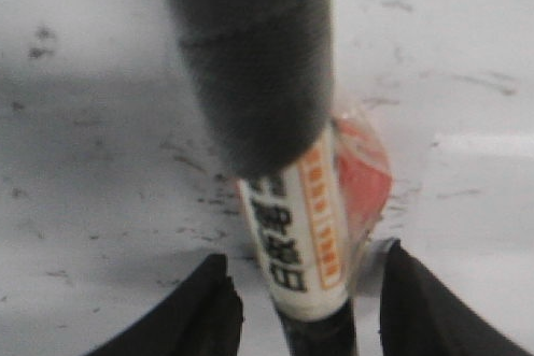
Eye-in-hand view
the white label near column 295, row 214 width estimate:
0.6 in
